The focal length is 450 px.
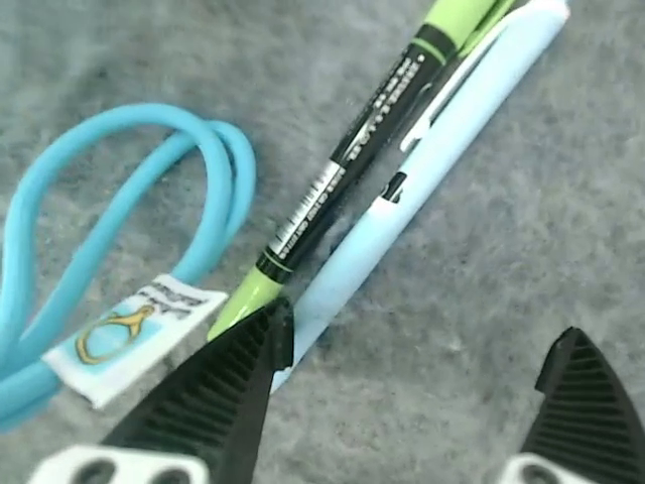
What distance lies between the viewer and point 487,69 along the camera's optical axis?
11.6 centimetres

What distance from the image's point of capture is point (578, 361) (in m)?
0.104

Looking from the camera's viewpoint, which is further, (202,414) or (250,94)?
(250,94)

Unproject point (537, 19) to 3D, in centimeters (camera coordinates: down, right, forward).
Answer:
(-5.6, 5.2, 11.4)

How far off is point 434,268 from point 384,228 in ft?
0.067

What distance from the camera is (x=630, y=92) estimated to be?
0.400 feet

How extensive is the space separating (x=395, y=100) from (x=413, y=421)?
0.301 feet

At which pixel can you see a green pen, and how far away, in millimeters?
(358,141), 121 millimeters

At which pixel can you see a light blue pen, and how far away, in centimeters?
[443,132], 11.8 centimeters

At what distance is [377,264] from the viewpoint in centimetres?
13.1

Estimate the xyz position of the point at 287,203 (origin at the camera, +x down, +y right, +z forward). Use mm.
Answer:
(-11, -13, 131)

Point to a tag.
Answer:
(132, 331)

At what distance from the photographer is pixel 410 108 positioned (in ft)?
0.400

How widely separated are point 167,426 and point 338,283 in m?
0.057

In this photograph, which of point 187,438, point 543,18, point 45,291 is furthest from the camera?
point 45,291

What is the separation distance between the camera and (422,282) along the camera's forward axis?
13.1cm

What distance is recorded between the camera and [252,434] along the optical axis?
9.7cm

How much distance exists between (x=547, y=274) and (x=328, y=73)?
8.3 cm

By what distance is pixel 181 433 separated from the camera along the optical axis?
0.269 feet

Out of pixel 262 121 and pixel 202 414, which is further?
pixel 262 121
